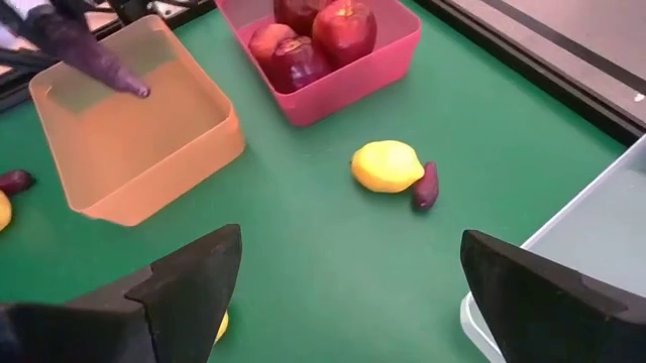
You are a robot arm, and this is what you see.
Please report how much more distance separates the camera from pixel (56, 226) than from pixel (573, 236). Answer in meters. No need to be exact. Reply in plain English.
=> It's 0.09 m deeper.
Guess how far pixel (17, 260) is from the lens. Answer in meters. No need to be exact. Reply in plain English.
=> Pixel (17, 260) sits about 0.37 m away.
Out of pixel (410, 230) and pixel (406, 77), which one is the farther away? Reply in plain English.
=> Pixel (406, 77) is deeper.
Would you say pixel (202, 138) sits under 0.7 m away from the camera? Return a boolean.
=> True
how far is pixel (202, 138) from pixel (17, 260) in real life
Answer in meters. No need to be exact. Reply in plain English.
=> Close to 0.27 m.
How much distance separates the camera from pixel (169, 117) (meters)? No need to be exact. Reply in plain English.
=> Depth: 0.44 m.
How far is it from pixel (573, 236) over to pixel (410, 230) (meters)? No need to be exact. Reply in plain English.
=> About 0.15 m.
